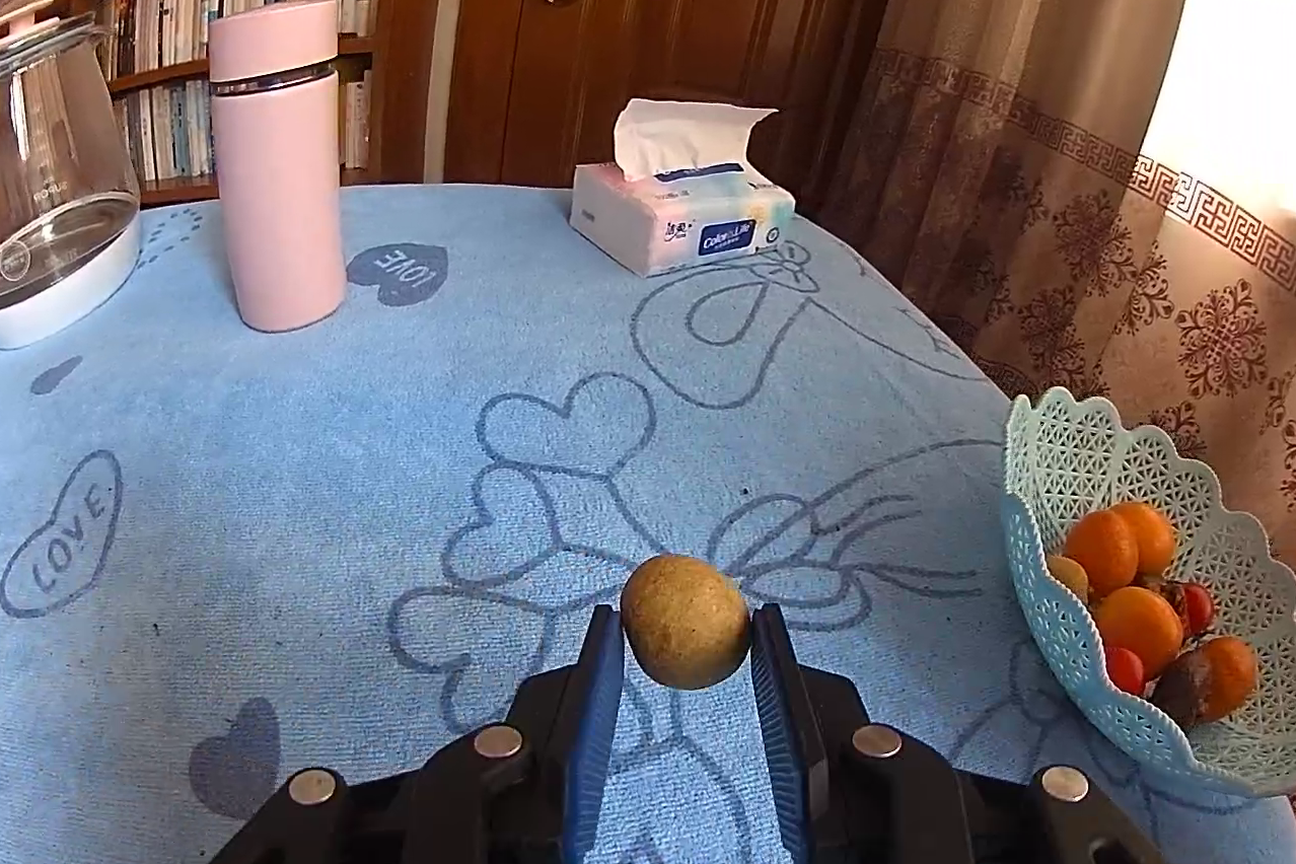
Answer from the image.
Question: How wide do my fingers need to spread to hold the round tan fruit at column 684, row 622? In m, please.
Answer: 0.024m

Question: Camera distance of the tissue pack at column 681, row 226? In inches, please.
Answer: 14.0in

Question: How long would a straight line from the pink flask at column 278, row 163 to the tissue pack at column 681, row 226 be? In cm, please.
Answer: 23.0cm

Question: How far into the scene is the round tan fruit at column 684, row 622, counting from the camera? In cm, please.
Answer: 11.2cm

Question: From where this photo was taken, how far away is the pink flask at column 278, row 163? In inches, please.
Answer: 8.3in

